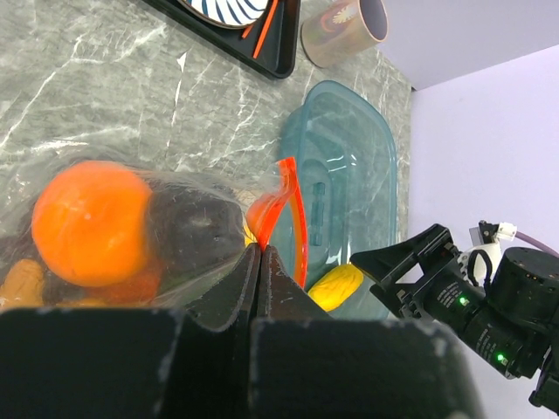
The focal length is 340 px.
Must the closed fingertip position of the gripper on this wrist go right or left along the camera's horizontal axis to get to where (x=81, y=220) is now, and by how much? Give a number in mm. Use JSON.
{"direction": "left", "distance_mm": 122}

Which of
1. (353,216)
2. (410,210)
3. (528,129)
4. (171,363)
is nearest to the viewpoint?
(171,363)

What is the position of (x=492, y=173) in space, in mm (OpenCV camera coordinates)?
(461, -83, 729)

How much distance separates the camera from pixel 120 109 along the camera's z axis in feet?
1.16

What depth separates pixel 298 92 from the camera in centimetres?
55.4

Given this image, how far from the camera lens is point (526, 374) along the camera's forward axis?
31.2 cm

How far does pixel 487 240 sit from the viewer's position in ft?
1.33

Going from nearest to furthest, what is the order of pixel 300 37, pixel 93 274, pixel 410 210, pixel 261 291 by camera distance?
pixel 261 291 < pixel 93 274 < pixel 300 37 < pixel 410 210

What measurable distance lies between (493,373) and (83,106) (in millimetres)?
810

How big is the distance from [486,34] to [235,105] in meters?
0.57

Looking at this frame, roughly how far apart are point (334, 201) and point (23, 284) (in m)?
0.46

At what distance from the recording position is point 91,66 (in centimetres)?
33.8

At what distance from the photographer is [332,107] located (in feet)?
2.03

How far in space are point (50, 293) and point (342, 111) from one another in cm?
54.9

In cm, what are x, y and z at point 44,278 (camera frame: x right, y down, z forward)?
(-16.1, 4.6, 23.3)

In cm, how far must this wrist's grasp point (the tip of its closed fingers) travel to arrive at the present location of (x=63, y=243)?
14.8

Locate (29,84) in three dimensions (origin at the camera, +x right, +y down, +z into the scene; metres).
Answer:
(-0.222, -0.114, 0.301)

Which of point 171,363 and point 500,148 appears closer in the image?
point 171,363

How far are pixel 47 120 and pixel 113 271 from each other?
0.18 metres

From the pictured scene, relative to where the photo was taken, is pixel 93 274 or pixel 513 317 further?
pixel 513 317

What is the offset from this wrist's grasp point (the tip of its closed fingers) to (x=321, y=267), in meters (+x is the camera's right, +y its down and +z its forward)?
(0.077, 0.074, 0.413)

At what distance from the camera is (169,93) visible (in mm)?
396

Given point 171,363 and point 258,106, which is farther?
point 258,106

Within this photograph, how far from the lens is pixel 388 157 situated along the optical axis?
0.75 metres

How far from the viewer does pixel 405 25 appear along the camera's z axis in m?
0.69

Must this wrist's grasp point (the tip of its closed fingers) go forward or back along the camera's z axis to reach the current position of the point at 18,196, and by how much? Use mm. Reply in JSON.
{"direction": "forward", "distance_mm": 140}

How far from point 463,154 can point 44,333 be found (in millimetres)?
884
